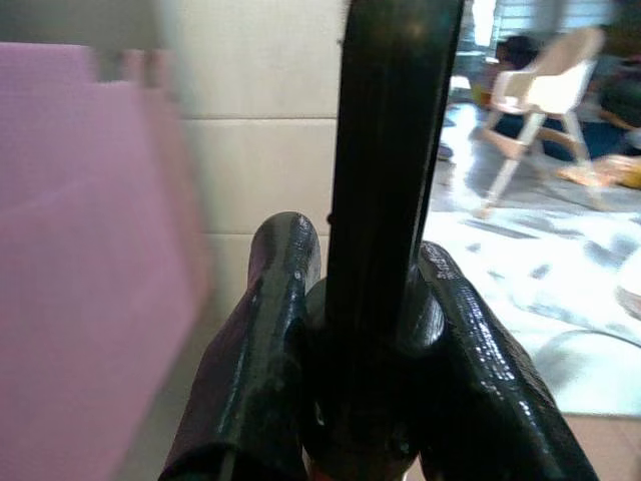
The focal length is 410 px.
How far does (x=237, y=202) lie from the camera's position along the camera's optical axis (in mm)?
816

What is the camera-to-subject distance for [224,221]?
0.838 m

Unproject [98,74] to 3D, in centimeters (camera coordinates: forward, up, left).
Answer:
(43.0, 17.4, 23.8)

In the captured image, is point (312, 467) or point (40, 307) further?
point (40, 307)

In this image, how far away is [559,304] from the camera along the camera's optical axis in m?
1.385

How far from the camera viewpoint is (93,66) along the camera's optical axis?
42.3 cm

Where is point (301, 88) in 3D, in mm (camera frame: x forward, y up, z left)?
(692, 255, 38)

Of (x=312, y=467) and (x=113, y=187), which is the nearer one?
(x=312, y=467)

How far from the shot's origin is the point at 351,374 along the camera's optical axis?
63 mm

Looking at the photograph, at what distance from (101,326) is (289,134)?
455 millimetres

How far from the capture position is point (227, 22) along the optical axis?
2.136 ft

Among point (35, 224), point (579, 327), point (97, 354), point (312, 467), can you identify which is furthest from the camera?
point (579, 327)

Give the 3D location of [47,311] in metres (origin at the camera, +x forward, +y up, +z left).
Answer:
(0.343, -0.059, 0.232)

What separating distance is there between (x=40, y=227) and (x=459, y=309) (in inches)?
14.81

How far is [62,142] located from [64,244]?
9.2 centimetres

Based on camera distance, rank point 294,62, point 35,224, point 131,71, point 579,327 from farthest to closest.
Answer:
point 579,327
point 294,62
point 131,71
point 35,224

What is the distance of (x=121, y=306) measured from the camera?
44.9 centimetres

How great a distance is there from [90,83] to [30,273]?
20.5 centimetres

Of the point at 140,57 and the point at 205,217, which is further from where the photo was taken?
the point at 205,217

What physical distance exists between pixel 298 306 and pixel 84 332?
0.394m

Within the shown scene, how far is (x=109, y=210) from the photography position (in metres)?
0.435

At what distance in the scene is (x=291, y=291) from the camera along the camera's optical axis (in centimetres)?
7.1

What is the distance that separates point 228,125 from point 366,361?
73.8 centimetres
